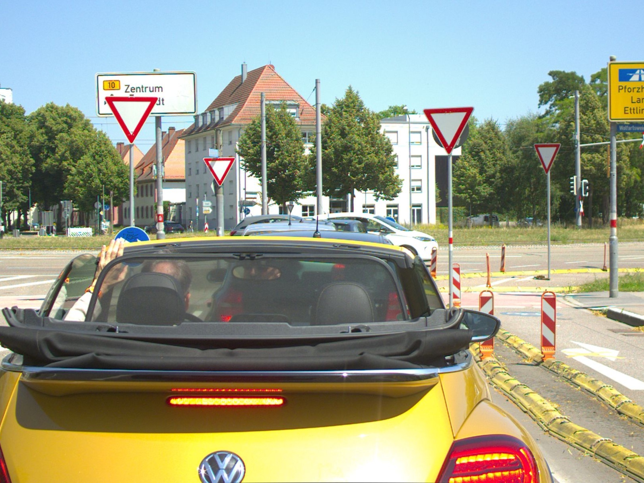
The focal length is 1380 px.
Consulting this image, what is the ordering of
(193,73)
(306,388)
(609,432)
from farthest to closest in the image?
(193,73) > (609,432) > (306,388)

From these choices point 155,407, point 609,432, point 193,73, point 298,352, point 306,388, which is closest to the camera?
point 155,407

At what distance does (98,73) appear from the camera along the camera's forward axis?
25.6m

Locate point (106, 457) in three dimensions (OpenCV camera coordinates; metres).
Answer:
(-0.53, 0.53, 3.41)

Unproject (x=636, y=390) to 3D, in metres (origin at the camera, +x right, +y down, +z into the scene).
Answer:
(2.85, 1.34, 12.48)

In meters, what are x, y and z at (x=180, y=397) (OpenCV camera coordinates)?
(-0.36, 0.39, 3.50)

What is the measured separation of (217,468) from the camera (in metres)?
3.36

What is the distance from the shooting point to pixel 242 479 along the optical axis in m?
3.31

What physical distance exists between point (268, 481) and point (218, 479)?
5.3 inches

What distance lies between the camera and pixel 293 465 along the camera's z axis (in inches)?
131

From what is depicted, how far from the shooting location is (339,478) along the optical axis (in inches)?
132

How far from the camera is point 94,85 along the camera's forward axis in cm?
2540

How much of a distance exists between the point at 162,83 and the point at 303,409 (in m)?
22.5

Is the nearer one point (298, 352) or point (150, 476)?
point (150, 476)

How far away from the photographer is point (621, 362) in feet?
49.2

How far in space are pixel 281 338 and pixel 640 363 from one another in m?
10.9

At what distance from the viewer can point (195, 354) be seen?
378cm

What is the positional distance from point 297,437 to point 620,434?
6.94 metres

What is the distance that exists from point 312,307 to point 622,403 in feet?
23.4

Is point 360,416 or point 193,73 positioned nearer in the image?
point 360,416

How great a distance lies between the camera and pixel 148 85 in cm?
2538

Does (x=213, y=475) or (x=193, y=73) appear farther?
(x=193, y=73)

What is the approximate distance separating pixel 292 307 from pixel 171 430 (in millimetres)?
1257
